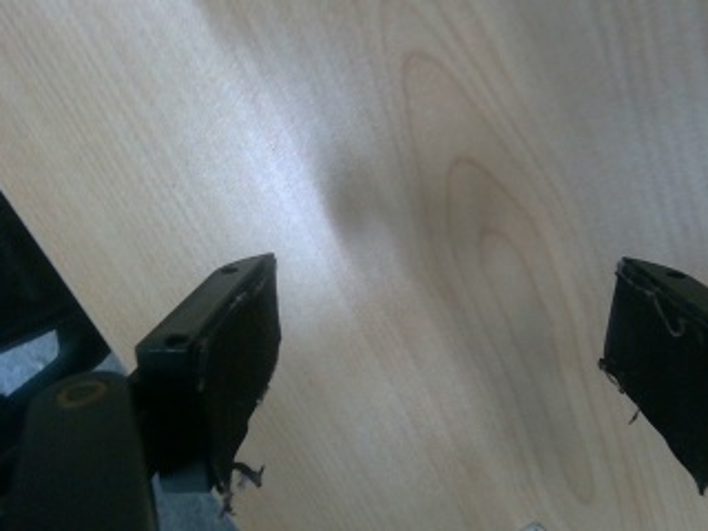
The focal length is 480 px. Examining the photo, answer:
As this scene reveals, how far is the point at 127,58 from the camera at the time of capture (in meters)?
0.132

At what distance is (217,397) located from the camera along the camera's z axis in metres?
0.074

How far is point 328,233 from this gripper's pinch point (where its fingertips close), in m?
0.042

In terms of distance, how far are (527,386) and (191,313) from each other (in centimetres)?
11.0

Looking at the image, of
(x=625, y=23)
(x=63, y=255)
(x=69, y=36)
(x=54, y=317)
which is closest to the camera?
(x=625, y=23)

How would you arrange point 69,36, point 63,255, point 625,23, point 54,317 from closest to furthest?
point 625,23, point 69,36, point 63,255, point 54,317

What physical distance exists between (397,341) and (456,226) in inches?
1.59

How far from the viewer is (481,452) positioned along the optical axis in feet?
0.516

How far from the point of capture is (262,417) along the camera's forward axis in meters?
0.163

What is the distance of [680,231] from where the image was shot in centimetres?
12.6

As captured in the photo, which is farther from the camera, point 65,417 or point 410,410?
point 410,410

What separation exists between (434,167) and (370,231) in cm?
2.6

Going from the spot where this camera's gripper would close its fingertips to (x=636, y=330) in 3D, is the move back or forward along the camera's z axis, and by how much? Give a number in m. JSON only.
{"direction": "back", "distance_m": 0.023}

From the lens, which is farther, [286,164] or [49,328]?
[49,328]

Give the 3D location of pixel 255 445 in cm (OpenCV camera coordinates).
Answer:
(-3.3, 6.1, 16.7)

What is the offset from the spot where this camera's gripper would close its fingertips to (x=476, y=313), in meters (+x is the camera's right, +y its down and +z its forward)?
(0.018, 0.008, 0.031)

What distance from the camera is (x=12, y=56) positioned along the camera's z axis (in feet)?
0.447

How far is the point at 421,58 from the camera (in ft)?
0.401

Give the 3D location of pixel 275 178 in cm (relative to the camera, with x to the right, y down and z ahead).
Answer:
(-2.2, -2.5, 13.7)

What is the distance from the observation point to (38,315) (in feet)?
1.063

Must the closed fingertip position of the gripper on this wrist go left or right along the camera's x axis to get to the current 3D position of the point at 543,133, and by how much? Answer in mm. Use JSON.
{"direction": "right", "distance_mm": 32}

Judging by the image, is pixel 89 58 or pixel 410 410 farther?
pixel 410 410

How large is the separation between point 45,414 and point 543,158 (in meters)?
0.119

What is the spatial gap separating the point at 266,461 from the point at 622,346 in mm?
124

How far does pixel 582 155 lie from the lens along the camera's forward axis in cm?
12.4

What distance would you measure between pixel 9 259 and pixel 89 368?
0.813 feet

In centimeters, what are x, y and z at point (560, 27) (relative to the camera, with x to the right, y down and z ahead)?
(5.2, -5.9, 11.5)
